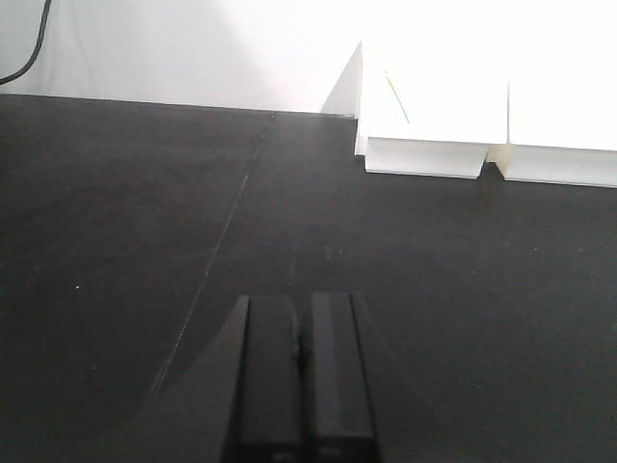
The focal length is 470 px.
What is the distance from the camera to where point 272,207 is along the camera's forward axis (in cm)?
48.7

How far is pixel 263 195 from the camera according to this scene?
509mm

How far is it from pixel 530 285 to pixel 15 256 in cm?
42.8

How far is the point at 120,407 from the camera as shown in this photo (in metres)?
0.282

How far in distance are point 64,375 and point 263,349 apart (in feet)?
0.860

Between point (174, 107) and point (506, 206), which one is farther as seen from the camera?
point (174, 107)

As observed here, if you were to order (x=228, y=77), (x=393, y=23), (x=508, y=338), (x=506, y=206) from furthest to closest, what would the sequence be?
(x=228, y=77)
(x=393, y=23)
(x=506, y=206)
(x=508, y=338)

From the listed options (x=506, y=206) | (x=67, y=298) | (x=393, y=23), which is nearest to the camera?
(x=67, y=298)

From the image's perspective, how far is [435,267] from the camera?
0.406 m

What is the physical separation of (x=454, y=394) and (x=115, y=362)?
0.216 meters

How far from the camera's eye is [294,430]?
0.244ft

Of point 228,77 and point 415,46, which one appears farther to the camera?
point 228,77

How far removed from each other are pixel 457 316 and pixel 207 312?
0.185m

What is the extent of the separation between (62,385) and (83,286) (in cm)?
9.5

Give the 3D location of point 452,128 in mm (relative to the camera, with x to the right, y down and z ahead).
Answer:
(166, -89, 515)

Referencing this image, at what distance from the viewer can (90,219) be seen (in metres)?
0.459

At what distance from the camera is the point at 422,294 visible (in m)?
0.377

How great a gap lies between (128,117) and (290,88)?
243 mm

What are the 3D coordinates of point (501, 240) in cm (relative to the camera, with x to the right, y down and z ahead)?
(18.8, 2.7, 44.4)

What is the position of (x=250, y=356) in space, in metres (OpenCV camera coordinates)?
(-0.009, 0.028, 0.091)

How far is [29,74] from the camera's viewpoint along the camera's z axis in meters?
0.756

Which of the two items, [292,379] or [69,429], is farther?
[69,429]

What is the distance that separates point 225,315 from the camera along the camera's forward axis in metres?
0.351
